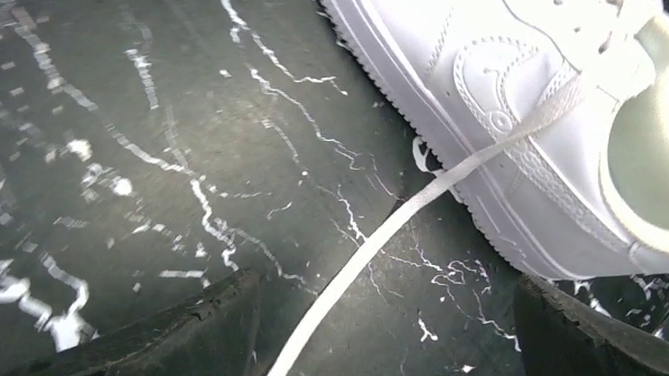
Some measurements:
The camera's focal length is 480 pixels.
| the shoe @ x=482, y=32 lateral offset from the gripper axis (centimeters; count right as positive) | +4 |
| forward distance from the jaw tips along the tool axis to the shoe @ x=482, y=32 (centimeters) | 11 |
